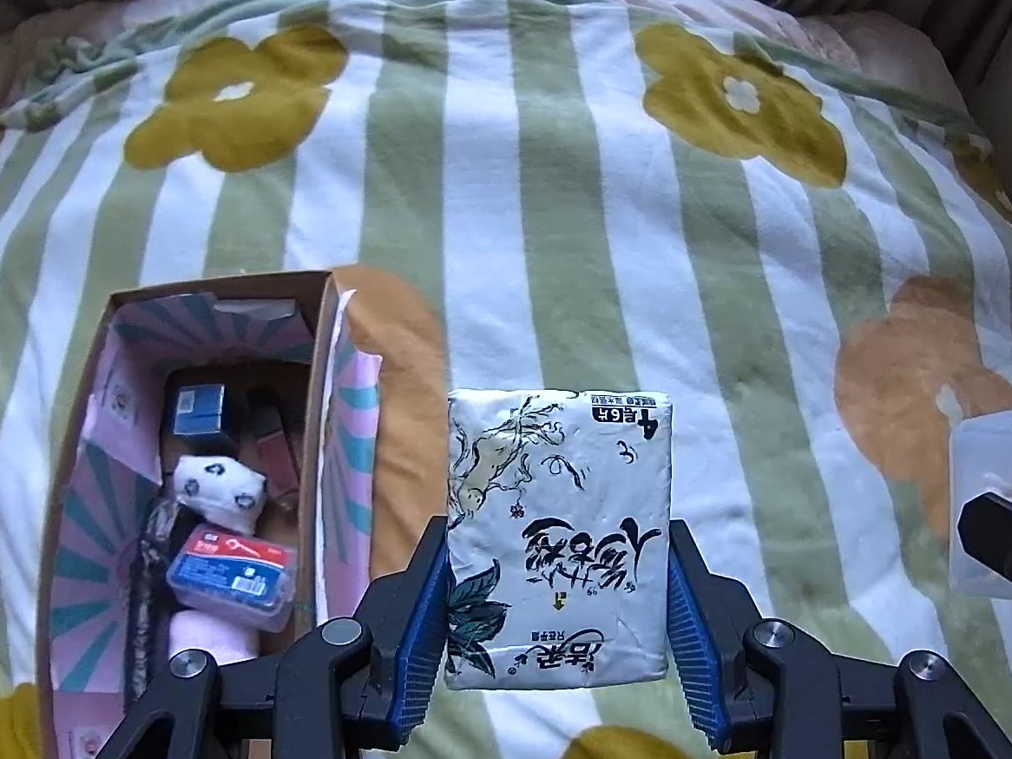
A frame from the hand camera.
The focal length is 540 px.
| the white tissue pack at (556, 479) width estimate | 0.041 metres. |
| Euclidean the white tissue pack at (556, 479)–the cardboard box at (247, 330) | 0.304 metres. |
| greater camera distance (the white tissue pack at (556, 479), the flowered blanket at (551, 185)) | The flowered blanket. |
